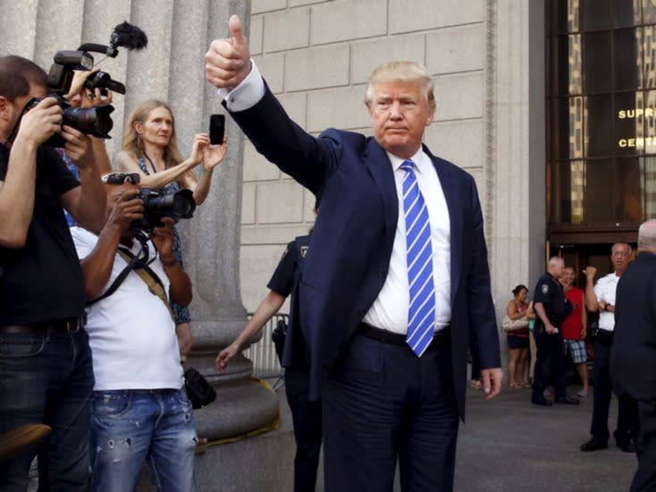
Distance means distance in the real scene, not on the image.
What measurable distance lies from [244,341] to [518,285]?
27.9ft

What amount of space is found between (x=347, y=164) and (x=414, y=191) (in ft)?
1.00

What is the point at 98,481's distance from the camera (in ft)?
10.1

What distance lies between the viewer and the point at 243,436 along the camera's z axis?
15.6 feet

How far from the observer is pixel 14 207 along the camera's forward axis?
2.58m

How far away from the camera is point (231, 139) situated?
202 inches

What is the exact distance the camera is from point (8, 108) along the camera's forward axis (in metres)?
2.80

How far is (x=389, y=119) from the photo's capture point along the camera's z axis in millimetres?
2996

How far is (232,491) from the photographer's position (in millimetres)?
4516

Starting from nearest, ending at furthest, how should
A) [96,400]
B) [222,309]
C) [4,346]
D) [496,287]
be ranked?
[4,346] → [96,400] → [222,309] → [496,287]

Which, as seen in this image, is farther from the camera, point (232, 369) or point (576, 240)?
point (576, 240)

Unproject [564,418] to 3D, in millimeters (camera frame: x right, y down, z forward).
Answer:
(2853, 2076, 9586)

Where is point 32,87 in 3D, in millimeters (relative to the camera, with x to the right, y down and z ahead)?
(-1055, -566, 2836)

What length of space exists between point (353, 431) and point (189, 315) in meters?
1.48

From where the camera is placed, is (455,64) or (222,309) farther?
(455,64)

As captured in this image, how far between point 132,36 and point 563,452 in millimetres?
5644

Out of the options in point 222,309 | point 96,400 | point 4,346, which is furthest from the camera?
point 222,309

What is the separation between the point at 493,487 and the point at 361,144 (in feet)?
12.6

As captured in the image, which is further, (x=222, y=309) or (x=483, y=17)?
(x=483, y=17)

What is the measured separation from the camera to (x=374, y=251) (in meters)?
2.88

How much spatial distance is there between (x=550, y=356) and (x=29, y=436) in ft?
31.5

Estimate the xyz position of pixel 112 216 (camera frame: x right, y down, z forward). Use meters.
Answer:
(-0.83, -0.11, 3.07)

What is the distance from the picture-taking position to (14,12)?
13.6 ft
